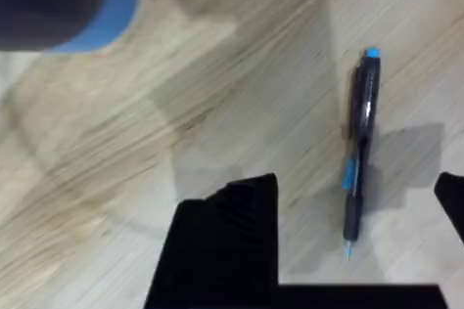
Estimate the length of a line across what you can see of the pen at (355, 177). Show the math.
Actual size ≈ 15.0 cm
Opposite edges: (348, 256), (368, 47)
Apparent size = √((368 − 348)² + (256 − 47)²) = 210 px
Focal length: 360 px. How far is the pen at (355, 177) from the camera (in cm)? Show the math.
Depth = focal length × actual size ÷ apparent size = 360 × 15.0 ÷ 210 = 25.7 cm
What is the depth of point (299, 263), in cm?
26.6
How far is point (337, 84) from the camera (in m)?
0.234
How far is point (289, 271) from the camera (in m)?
0.267
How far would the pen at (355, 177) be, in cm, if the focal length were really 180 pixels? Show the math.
Depth = focal length × actual size ÷ apparent size = 180 × 15.0 ÷ 210 = 12.9 cm
